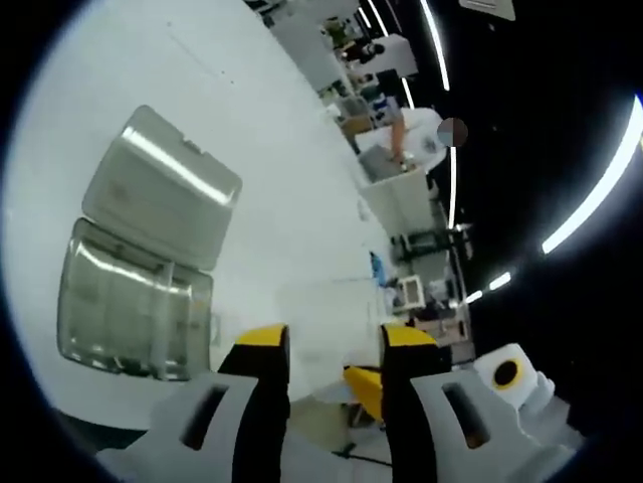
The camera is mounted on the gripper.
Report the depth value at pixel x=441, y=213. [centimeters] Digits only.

497

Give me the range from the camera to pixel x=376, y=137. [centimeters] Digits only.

137

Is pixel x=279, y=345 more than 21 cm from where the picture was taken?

no

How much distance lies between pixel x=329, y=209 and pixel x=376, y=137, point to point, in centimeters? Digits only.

97

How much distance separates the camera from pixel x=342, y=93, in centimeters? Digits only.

247

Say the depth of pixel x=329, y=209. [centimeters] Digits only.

68

